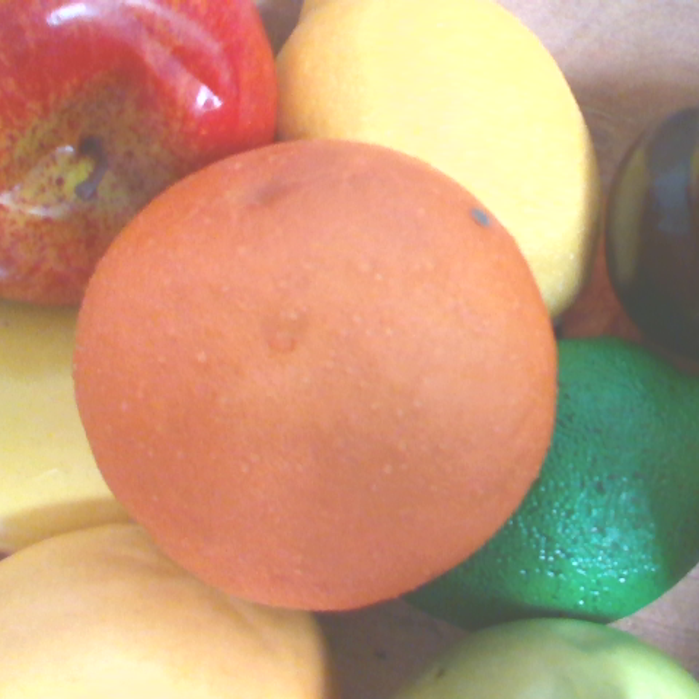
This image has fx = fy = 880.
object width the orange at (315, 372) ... 7 centimeters
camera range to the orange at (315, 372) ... 12 centimeters
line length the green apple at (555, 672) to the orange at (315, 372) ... 7 centimeters
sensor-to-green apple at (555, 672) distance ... 15 centimeters
